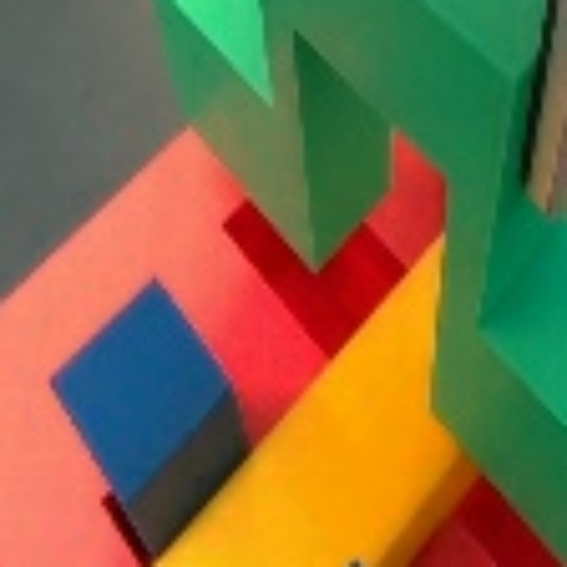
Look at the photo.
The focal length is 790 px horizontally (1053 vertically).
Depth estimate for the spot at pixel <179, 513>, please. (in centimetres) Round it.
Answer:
I'd estimate 20 cm.
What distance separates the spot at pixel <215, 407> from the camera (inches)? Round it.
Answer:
The depth is 7 in.
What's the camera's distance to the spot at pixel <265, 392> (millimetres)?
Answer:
It's about 239 mm away.
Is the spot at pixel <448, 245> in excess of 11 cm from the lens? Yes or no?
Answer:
yes
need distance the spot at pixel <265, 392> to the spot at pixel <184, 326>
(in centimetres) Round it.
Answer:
Looks like 6 cm.
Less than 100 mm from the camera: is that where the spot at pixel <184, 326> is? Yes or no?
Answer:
no
